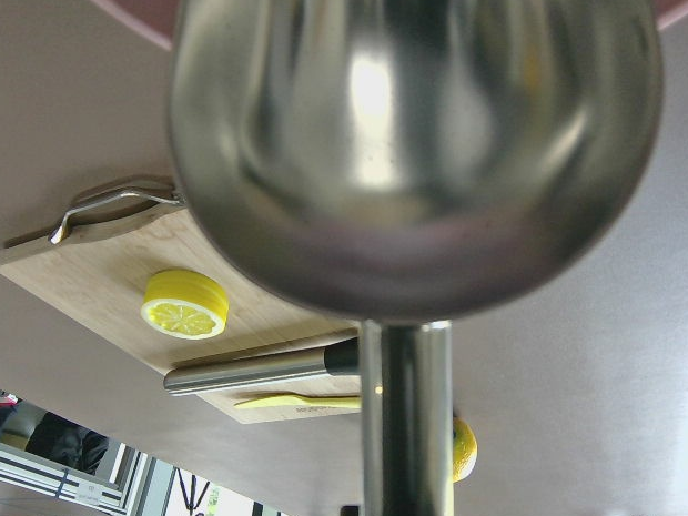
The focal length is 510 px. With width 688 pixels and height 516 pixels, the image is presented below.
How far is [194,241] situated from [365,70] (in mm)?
251

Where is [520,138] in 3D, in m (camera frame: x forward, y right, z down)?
(0.102, 0.035, -0.024)

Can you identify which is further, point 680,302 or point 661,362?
point 661,362

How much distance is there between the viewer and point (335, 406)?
1.709 ft

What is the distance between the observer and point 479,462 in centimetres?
71.1

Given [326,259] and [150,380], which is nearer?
[326,259]

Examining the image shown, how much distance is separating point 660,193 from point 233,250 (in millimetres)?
272

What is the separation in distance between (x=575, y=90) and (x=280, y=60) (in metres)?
0.061

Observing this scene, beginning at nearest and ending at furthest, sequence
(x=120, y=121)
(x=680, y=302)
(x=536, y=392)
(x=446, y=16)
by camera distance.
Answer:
(x=446, y=16)
(x=120, y=121)
(x=680, y=302)
(x=536, y=392)

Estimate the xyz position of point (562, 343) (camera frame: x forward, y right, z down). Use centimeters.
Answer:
(43.5, 18.5, 7.3)

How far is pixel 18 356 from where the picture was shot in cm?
52.5

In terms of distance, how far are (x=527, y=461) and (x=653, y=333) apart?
352mm

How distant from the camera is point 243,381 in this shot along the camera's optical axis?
44.2 centimetres

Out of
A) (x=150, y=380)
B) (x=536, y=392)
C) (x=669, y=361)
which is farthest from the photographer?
(x=150, y=380)

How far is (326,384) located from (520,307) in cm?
19.9

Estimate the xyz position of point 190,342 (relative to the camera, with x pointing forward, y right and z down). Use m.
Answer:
(0.439, -0.131, 0.072)

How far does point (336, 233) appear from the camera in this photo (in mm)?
106

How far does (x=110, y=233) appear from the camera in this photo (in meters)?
0.332

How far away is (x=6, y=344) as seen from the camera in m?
0.503

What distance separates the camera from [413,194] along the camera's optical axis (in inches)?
4.00

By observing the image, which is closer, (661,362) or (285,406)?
(661,362)

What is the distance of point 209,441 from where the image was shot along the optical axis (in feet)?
2.339

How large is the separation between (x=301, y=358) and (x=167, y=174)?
186 millimetres
